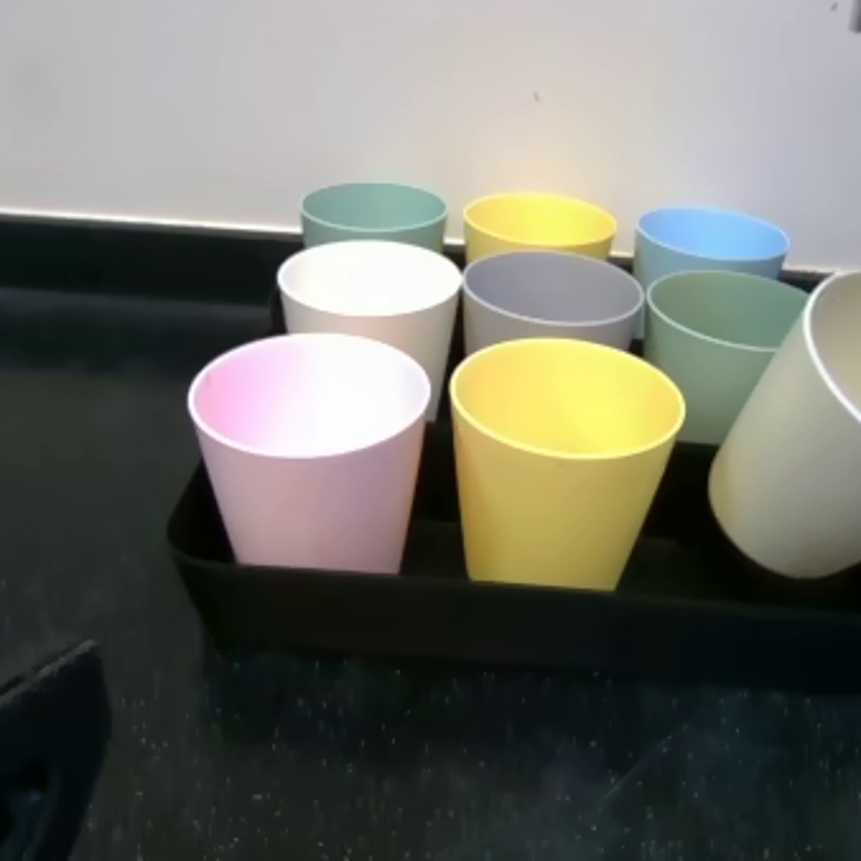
**Question:** Sweeping across the picture rightward, which of the green cup @ (403,202) or the grey cup @ (538,294) gets touched last?
**Answer:** the grey cup

**Question:** After a horizontal flip of this frame, like a selfie preview, where would the black tray @ (709,620) appear: right or left?
**Answer:** left

**Question:** In the camera's view, should the gripper head left or right to get from the green cup @ (403,202) to the yellow cup @ (566,408)?
**Answer:** right

